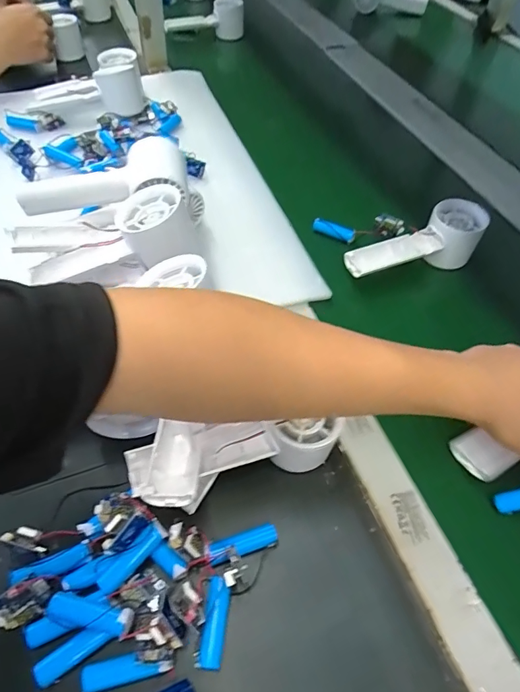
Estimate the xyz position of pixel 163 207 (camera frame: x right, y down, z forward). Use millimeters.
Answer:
(-82, -118, 373)

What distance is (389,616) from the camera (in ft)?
0.96

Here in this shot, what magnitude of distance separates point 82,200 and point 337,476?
1.115 ft

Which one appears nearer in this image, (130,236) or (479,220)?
(130,236)

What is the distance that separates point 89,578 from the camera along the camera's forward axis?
11.55 inches

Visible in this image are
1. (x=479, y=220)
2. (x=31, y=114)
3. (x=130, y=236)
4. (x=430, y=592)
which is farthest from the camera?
(x=31, y=114)

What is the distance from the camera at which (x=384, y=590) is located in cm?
30.1

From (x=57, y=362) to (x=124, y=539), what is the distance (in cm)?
15.3

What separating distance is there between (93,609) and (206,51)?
1040 millimetres

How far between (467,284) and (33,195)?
1.531ft

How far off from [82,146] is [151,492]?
0.50 m

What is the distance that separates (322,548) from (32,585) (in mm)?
197

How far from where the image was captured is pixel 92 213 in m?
0.44

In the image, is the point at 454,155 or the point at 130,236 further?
the point at 454,155

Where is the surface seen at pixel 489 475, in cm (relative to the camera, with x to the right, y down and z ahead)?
(17.4, 9.9, 33.4)

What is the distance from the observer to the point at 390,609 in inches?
11.62

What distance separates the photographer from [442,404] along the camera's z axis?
260 millimetres

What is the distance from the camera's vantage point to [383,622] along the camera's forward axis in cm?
29.0

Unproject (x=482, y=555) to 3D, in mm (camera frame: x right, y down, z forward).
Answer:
(215, 202, 423)

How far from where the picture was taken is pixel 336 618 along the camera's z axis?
0.29 metres

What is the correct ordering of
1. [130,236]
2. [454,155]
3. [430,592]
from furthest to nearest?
[454,155], [130,236], [430,592]

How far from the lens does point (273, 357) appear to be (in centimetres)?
23.4

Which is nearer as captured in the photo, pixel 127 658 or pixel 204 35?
pixel 127 658
